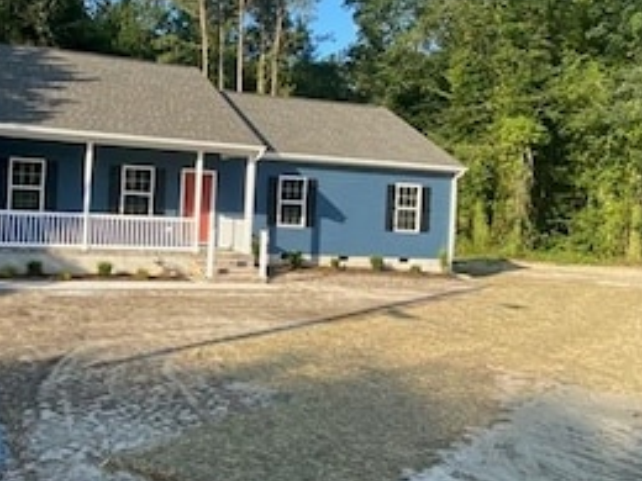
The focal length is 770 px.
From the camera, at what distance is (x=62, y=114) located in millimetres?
14692

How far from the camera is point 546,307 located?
14694 mm

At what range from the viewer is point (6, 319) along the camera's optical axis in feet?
30.0

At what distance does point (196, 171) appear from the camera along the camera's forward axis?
649 inches

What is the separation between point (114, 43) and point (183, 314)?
24999 millimetres

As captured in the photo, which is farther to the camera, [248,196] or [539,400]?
[248,196]

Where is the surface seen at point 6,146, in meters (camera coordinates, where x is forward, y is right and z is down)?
(14.47, -6.32, -1.87)

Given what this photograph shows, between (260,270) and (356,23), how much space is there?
23.8 m

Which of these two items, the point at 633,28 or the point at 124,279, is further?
the point at 633,28

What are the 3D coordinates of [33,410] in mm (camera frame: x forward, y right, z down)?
(5445, -2120, 1267)

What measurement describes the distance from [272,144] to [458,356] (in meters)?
10.5

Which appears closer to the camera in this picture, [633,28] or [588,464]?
[588,464]

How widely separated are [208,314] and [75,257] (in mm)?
4866

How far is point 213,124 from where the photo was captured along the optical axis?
16.7 m

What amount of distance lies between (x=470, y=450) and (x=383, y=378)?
2.07 meters

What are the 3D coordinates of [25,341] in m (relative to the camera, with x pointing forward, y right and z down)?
(7.89, -3.17, 1.11)

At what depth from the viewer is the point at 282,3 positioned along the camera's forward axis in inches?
1529

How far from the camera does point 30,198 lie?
14840mm

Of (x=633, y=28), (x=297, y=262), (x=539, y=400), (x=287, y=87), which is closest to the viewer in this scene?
(x=539, y=400)

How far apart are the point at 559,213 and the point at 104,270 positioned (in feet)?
63.1

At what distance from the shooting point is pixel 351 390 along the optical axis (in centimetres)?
700

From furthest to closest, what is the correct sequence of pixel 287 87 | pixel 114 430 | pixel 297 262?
1. pixel 287 87
2. pixel 297 262
3. pixel 114 430

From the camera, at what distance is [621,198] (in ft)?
90.7
